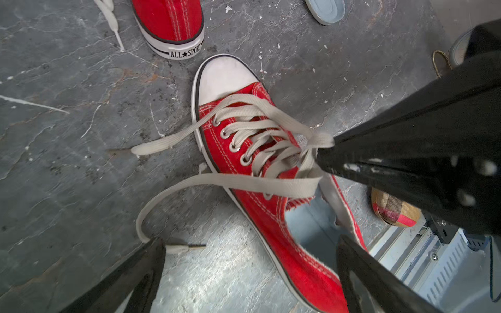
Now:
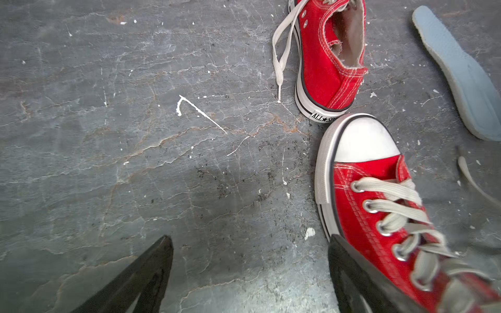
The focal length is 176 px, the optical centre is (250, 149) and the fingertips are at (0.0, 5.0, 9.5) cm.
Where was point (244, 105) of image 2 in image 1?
[77, 70]
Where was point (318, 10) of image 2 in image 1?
out of view
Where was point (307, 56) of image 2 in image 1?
out of view
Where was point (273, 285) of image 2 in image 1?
[182, 224]
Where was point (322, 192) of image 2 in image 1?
[196, 134]
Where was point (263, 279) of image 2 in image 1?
[172, 225]
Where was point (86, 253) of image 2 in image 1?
out of view
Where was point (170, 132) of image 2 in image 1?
out of view
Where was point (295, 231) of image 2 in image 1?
[188, 173]
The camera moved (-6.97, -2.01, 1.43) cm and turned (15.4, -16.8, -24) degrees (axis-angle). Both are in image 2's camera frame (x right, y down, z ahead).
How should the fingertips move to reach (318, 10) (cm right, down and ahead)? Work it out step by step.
Same point in image 1: out of view, so can't triangulate
Depth ≈ 19.3 cm
Right of the camera ≈ 7.6 cm
Down from the camera ≈ -14.3 cm
Offset = (right, down, depth) − fingertips = (7.6, -14.3, 19.3) − (0.0, 5.0, 9.5) = (7.6, -19.3, 9.8) cm
Would closing now pinch that exact spot? no
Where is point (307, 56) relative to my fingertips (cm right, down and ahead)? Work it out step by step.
Same point in image 1: out of view, so can't triangulate
Depth ≈ 19.8 cm
Right of the camera ≈ 6.4 cm
Down from the camera ≈ -9.9 cm
Offset = (right, down, depth) − fingertips = (6.4, -9.9, 19.8) − (0.0, 5.0, 9.5) = (6.4, -14.9, 10.3) cm
Would closing now pinch that exact spot? no
